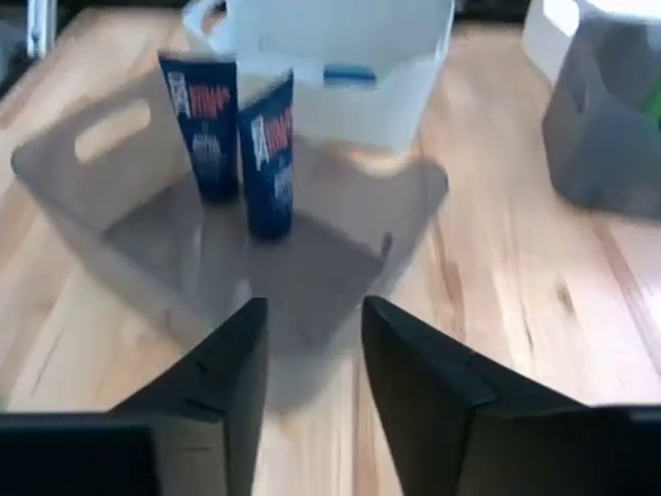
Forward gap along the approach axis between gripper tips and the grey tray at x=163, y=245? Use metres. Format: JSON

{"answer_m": 0.178}

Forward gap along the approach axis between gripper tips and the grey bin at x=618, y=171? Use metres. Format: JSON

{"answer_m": 0.186}

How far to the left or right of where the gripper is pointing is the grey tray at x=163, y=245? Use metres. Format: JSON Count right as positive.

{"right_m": -0.088}

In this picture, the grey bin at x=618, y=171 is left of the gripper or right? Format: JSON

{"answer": "right"}

